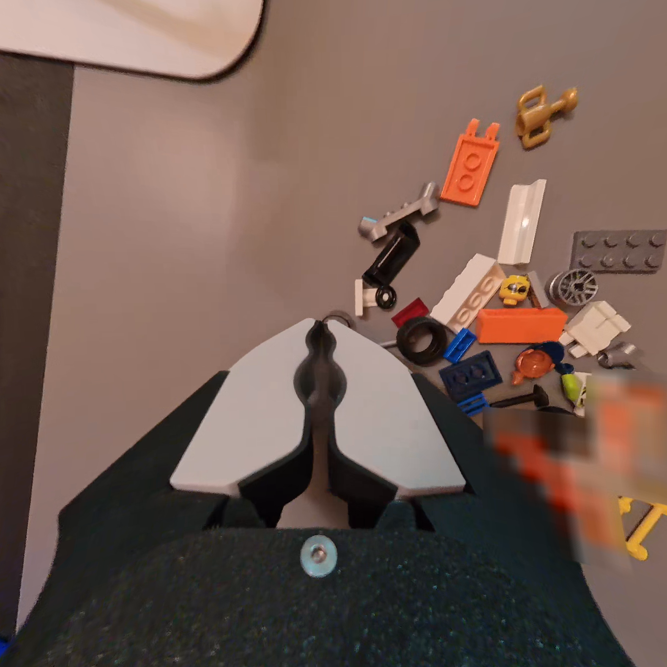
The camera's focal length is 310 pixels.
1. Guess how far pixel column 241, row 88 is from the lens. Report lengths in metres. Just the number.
0.143
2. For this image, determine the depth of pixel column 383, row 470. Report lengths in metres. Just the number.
0.066
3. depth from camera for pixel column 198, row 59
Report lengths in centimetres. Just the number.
14.0
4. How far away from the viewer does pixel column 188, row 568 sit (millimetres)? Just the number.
45
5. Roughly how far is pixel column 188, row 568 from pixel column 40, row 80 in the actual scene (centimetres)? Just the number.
22.9
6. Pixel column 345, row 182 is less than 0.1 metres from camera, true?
no
